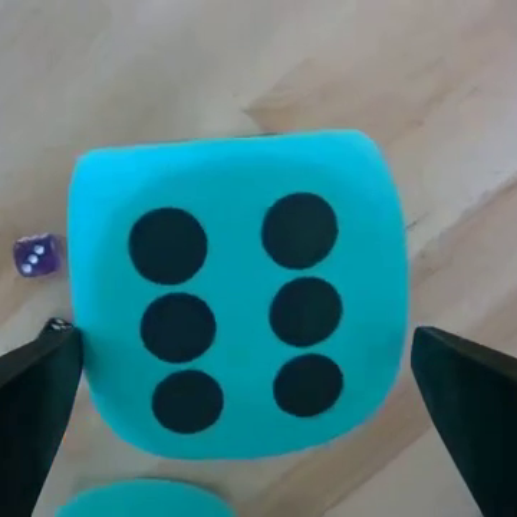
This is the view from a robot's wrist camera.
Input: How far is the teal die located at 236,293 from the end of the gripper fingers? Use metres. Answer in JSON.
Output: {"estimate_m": 0.013}
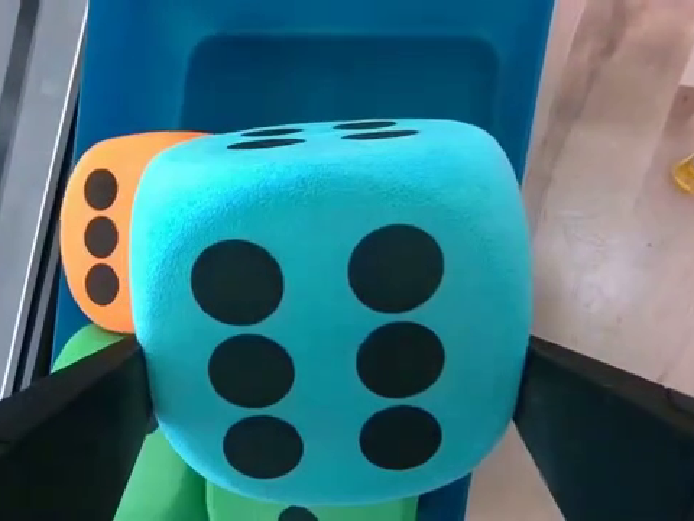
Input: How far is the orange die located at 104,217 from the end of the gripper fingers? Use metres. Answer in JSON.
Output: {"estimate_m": 0.118}
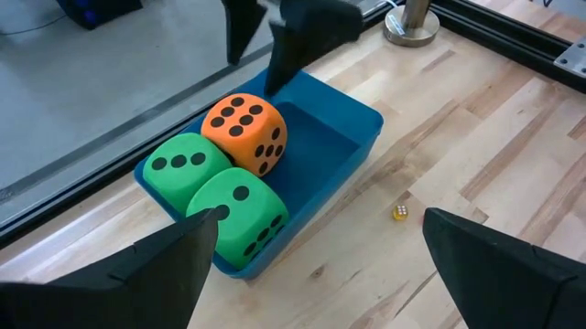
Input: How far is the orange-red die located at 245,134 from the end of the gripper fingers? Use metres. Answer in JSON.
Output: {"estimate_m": 0.241}
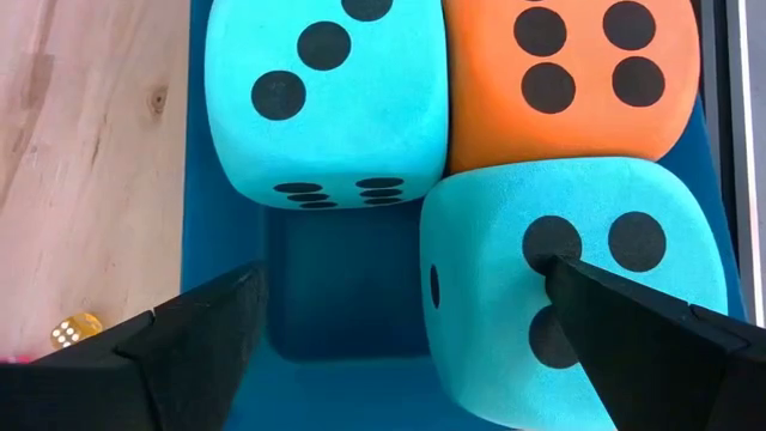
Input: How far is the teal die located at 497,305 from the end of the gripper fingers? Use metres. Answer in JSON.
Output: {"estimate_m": 0.022}
